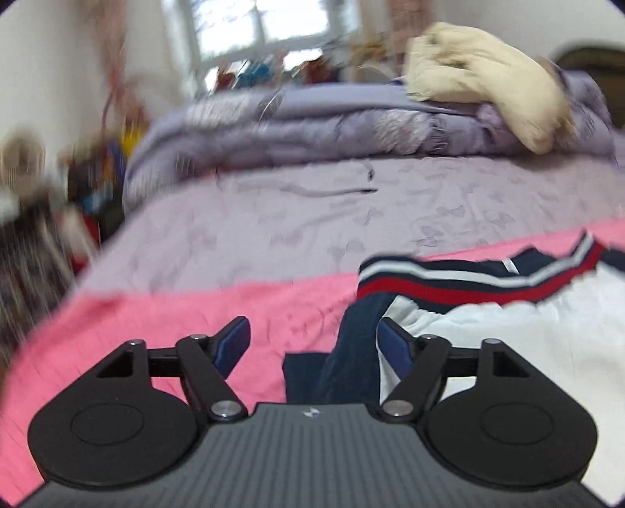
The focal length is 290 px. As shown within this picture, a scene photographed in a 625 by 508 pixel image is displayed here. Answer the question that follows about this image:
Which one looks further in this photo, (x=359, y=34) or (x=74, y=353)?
(x=359, y=34)

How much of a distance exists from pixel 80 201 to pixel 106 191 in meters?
0.199

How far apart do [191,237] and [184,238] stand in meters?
0.017

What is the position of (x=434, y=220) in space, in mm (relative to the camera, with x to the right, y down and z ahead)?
(194, -55, 441)

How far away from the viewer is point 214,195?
0.668 m

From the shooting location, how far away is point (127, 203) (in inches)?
30.31

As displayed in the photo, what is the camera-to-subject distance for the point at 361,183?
60.0cm

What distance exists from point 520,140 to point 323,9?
9.020 ft

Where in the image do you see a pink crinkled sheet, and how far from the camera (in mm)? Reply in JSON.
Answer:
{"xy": [176, 313], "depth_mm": 322}

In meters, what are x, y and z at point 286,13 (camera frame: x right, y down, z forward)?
(-0.279, -2.422, 2.193)

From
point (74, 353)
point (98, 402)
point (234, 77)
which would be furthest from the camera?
point (234, 77)

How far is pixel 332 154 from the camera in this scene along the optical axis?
74.6cm

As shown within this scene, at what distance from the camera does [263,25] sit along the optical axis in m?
2.233

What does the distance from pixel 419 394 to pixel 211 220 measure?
0.542 metres

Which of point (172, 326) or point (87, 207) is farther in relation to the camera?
point (87, 207)

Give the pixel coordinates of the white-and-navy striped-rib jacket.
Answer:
[488,321]

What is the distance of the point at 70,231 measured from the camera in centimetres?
110.8

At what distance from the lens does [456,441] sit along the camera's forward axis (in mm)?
46

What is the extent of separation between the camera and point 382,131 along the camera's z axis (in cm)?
70.6
